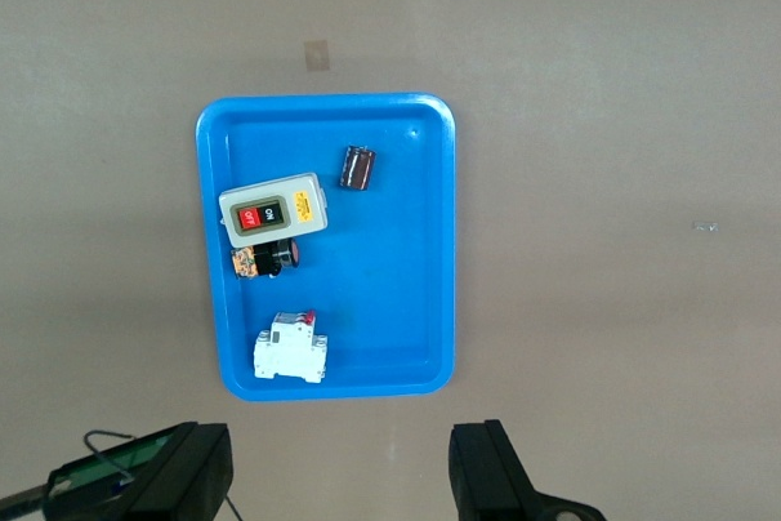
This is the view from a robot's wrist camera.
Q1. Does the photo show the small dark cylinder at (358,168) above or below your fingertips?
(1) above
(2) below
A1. 1

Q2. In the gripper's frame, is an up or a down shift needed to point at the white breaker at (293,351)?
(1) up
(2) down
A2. 2

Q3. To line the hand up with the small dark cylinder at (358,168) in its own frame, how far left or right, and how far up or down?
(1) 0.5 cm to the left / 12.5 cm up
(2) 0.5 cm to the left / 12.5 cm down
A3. 1

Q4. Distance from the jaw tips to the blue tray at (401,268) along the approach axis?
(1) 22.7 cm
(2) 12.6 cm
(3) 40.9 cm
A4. 3

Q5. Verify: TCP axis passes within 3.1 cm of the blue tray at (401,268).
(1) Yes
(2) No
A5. 2

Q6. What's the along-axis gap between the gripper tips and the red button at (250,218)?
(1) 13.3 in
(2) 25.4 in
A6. 1

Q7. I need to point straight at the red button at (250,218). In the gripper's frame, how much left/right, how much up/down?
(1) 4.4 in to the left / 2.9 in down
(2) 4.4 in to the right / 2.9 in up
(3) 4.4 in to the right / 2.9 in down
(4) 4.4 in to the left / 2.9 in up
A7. 4

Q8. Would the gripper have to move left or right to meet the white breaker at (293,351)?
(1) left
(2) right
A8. 1

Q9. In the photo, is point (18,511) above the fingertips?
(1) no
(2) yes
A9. 1

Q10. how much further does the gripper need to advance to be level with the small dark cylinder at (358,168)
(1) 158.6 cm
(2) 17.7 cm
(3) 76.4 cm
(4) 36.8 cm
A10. 4

